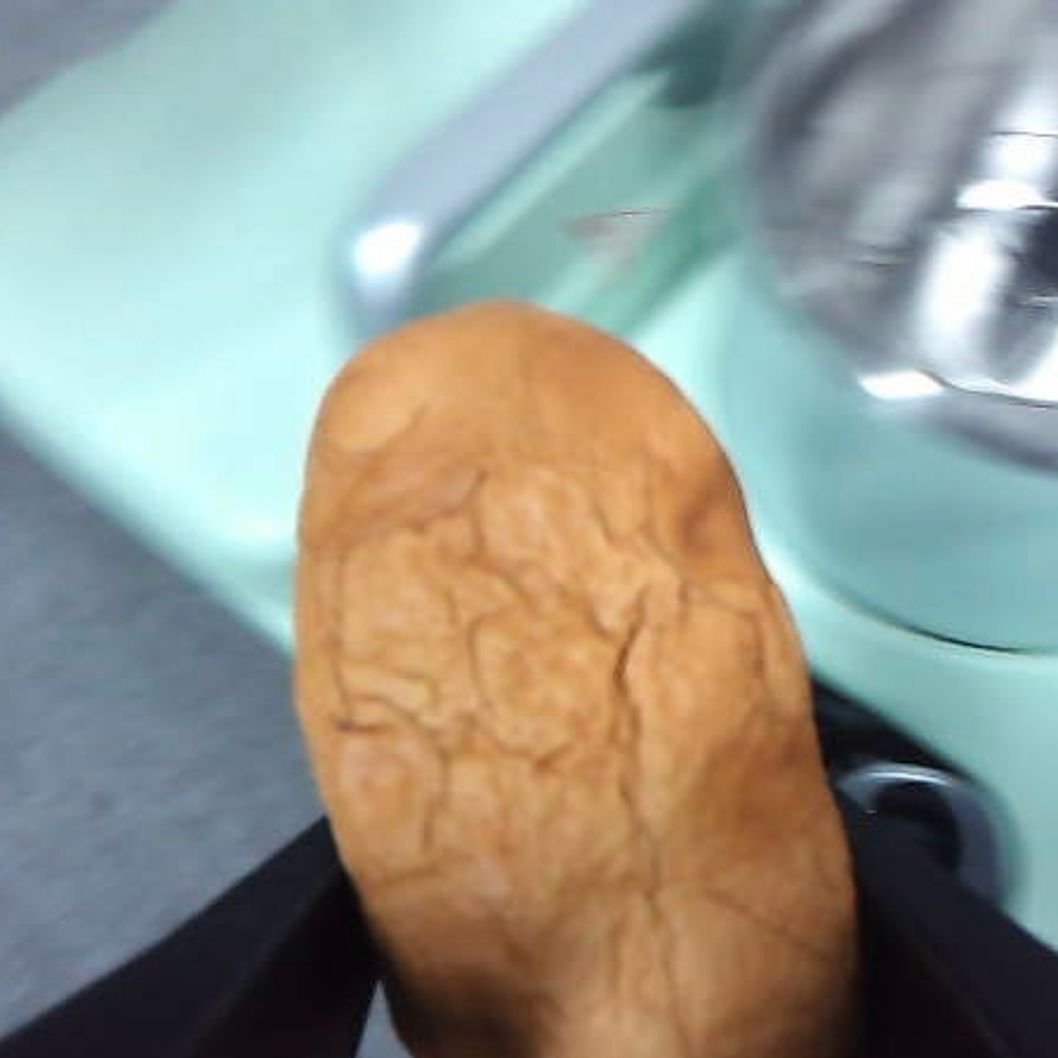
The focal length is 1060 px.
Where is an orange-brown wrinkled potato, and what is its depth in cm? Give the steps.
Location: (557, 693)
Endpoints: (326, 801), (804, 671)
Apparent size = √((804 - 326)² + (801 - 671)²) = 495 px
Physical size ≈ 4.8 cm
Distance from the camera = focal length × physical size / apparent size = 1060 × 4.8 / 495 = 10.3 cm
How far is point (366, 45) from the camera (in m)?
0.296
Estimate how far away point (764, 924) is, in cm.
9.2
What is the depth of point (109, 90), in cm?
29.7
